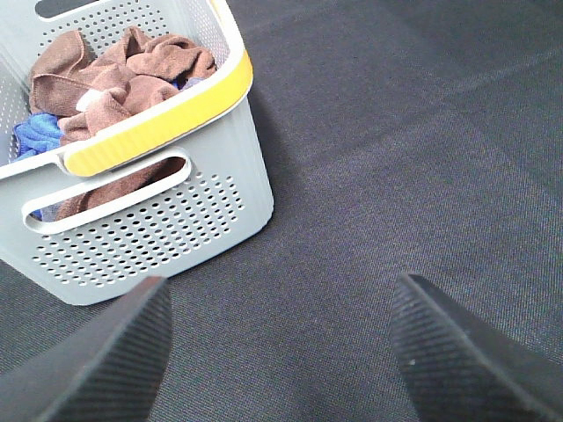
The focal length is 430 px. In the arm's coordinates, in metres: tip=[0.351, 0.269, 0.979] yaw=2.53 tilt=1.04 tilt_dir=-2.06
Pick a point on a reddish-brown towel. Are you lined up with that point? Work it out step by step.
Reddish-brown towel: pixel (115, 84)
Where the gripper would land if it went straight down: below the picture
Error right in the picture: about -0.215 m
Error up in the picture: about 0.348 m
Picture right, in the arm's axes = (cos(yaw), sin(yaw)) = (cos(2.53), sin(2.53)) = (-0.819, 0.574)
Picture up, in the arm's axes = (-sin(yaw), cos(yaw)) = (-0.574, -0.819)
Move = error right * picture right + error up * picture up = -0.215 * (-0.819, 0.574) + 0.348 * (-0.574, -0.819) = (-0.024, -0.408) m
New position = tip + move = (0.351, 0.269) + (-0.024, -0.408) = (0.327, -0.139) m
Length of the move = sqrt((-0.024)^2 + (-0.408)^2) = 0.409 m
Lined up (within 0.02 m)? 0.409 >= 0.02, so no
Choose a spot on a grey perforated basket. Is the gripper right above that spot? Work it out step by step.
Grey perforated basket: pixel (149, 221)
Where the gripper would land if it went straight down: below the picture
Error right in the picture: about -0.135 m
Error up in the picture: about 0.152 m
Picture right, in the arm's axes = (cos(yaw), sin(yaw)) = (cos(2.53), sin(2.53)) = (-0.819, 0.574)
Picture up, in the arm's axes = (-sin(yaw), cos(yaw)) = (-0.574, -0.819)
Move = error right * picture right + error up * picture up = -0.135 * (-0.819, 0.574) + 0.152 * (-0.574, -0.819) = (0.023, -0.202) m
New position = tip + move = (0.351, 0.269) + (0.023, -0.202) = (0.374, 0.067) m
Length of the move = sqrt(0.023^2 + (-0.202)^2) = 0.203 m
Lined up (within 0.02 m)? 0.203 >= 0.02, so no
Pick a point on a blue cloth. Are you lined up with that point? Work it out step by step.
Blue cloth: pixel (35, 137)
Where the gripper would land if it went straight down: below the picture
Error right in the picture: about -0.295 m
Error up in the picture: about 0.287 m
Picture right, in the arm's axes = (cos(yaw), sin(yaw)) = (cos(2.53), sin(2.53)) = (-0.819, 0.574)
Picture up, in the arm's axes = (-sin(yaw), cos(yaw)) = (-0.574, -0.819)
Move = error right * picture right + error up * picture up = -0.295 * (-0.819, 0.574) + 0.287 * (-0.574, -0.819) = (0.077, -0.404) m
New position = tip + move = (0.351, 0.269) + (0.077, -0.404) = (0.428, -0.135) m
Length of the move = sqrt(0.077^2 + (-0.404)^2) = 0.411 m
Lined up (within 0.02 m)? 0.411 >= 0.02, so no
